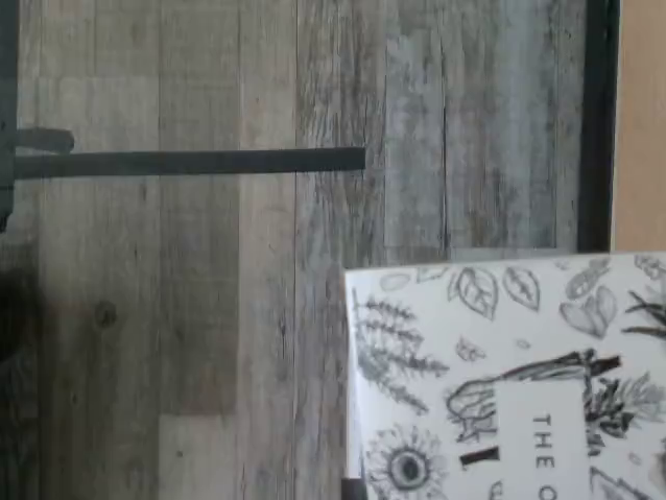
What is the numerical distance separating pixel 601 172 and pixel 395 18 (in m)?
0.199

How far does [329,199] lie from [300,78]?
0.099m

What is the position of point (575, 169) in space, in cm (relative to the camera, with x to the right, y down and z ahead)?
(19.0, -6.3, 49.4)

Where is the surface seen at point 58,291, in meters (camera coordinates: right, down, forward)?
(-0.225, 0.034, 0.523)

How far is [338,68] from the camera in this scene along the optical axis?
0.505 meters

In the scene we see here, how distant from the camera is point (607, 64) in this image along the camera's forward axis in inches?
18.55

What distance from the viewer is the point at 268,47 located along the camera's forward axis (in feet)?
1.672

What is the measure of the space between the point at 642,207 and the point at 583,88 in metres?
0.122

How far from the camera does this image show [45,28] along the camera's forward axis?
523 millimetres

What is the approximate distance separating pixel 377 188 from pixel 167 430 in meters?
0.261

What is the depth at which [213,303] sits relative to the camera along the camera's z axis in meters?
0.514

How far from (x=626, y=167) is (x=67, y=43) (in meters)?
0.438

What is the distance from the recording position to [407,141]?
0.502 m

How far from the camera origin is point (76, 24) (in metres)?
0.521

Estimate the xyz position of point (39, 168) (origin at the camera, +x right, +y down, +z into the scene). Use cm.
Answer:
(-24.0, -6.6, 52.3)

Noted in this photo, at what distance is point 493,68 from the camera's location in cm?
49.7

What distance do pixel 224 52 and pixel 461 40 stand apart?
189 millimetres

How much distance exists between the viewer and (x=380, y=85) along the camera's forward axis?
19.80 inches
